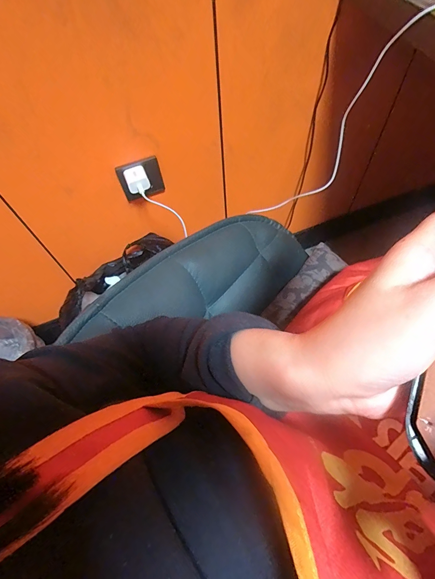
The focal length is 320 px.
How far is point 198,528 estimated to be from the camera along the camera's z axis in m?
0.127

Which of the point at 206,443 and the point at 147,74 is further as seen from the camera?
the point at 147,74

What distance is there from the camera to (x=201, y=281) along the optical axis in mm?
407

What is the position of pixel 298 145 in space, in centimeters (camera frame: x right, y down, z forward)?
(18.1, -32.2, 71.5)

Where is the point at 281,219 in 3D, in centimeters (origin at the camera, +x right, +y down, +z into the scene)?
(17.8, -19.6, 89.5)

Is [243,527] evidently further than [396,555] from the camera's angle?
No

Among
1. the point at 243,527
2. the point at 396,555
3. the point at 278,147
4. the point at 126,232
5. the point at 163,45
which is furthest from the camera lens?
the point at 126,232

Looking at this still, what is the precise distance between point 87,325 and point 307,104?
60.3 centimetres

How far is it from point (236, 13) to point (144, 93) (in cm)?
17.5

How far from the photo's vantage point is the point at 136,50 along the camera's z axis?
0.459m

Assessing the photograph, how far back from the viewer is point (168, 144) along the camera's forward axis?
62.5 cm

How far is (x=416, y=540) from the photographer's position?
15.7 cm

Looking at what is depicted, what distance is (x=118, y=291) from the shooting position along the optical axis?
0.353 m

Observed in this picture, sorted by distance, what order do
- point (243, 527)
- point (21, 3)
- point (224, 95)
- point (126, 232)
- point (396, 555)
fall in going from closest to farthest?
point (243, 527) → point (396, 555) → point (21, 3) → point (224, 95) → point (126, 232)

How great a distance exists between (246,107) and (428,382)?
60.4cm

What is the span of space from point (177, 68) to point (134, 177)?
0.620 ft

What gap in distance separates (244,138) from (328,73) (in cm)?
18.9

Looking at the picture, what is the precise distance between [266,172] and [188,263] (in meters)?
0.454

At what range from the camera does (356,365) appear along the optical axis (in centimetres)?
13.7

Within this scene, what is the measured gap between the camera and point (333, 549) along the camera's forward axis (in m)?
0.124

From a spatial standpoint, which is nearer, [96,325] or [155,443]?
[155,443]

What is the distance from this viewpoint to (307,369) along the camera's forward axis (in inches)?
6.01

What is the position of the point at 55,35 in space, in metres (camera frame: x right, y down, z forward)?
(-0.195, -0.306, 0.387)
